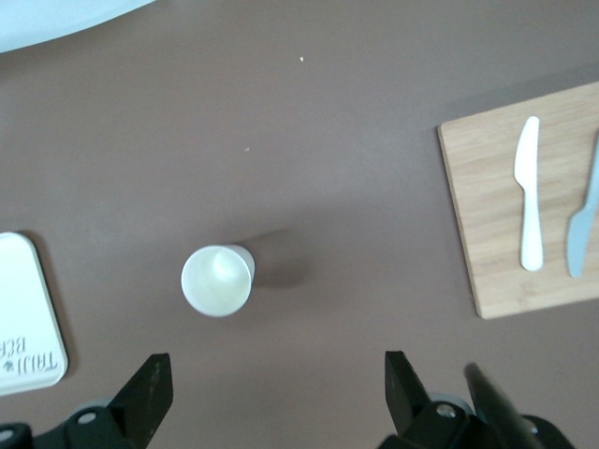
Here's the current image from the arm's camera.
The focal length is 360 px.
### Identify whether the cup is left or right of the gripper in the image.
left

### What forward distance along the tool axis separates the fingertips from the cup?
roughly 26.6 cm

